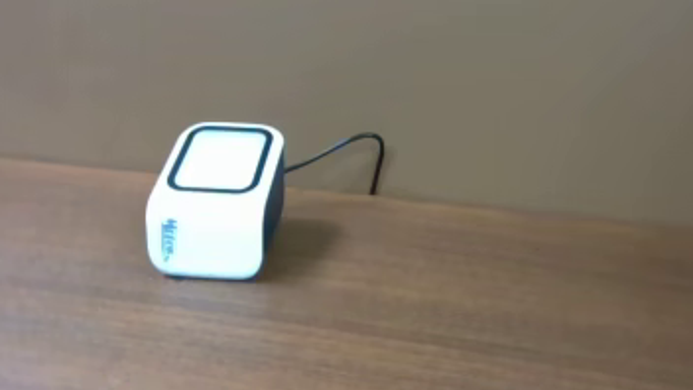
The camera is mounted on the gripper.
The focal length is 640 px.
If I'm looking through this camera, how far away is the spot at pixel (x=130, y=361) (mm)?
About 408 millimeters
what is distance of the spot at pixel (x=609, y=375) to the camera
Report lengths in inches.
About 15.2 inches
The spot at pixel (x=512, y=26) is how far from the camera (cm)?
About 55.4 centimeters
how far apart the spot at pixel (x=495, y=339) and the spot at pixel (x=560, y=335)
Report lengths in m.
About 0.047 meters
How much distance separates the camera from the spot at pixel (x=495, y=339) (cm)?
About 42.3 centimeters
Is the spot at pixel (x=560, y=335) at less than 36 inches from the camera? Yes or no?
Yes
